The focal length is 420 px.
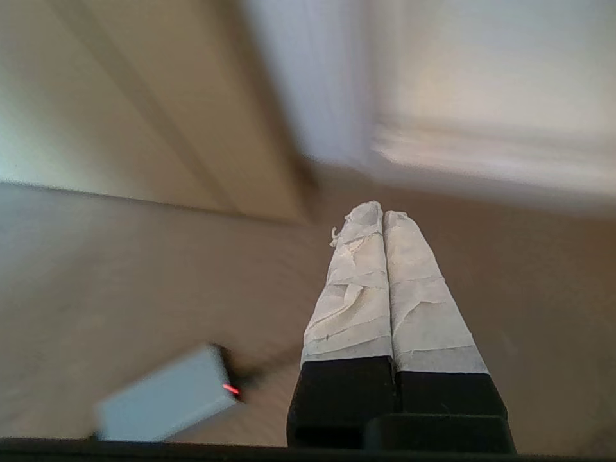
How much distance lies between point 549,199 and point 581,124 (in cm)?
14.6

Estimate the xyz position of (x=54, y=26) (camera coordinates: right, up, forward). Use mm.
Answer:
(-272, 221, 473)

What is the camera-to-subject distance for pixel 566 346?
637 millimetres

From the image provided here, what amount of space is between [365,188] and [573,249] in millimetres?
395

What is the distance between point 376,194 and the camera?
2.668 feet

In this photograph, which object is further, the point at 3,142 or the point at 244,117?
the point at 3,142

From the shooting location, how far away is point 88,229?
93.2 centimetres

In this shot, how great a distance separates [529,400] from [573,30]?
0.720 metres

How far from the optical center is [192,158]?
671 millimetres

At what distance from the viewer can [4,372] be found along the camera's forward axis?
2.701ft

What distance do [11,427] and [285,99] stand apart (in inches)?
29.34

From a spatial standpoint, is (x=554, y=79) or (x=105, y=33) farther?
(x=554, y=79)

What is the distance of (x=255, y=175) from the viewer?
2.202 feet

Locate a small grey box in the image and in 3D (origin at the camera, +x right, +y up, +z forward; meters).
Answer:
(165, 400), at (-0.228, -0.275, 0.688)

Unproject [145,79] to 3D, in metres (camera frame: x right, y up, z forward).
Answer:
(-0.192, 0.180, 0.515)

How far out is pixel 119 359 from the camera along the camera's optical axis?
0.792m

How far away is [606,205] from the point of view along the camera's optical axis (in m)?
0.708
